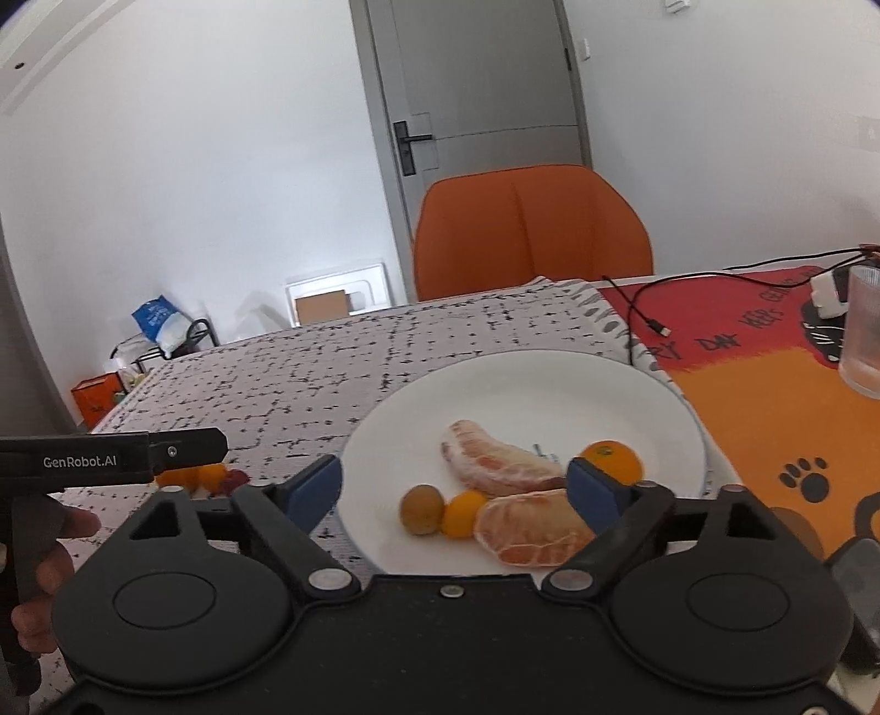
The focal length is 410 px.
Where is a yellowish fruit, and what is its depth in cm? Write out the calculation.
Pixel: (423, 505)
Edge pixels: (399, 510), (444, 510)
Span in pixels = 444 - 399 = 45 px
Real span: about 2.3 cm
Distance from the camera = focal length * real span / span in pixels = 410 * 2.3 / 45 = 21.0 cm
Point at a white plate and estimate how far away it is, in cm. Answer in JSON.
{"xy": [557, 400], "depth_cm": 28.0}
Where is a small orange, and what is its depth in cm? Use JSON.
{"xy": [460, 515], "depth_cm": 19.8}
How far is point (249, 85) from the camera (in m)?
1.32
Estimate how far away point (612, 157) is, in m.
1.34
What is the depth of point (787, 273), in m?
0.47
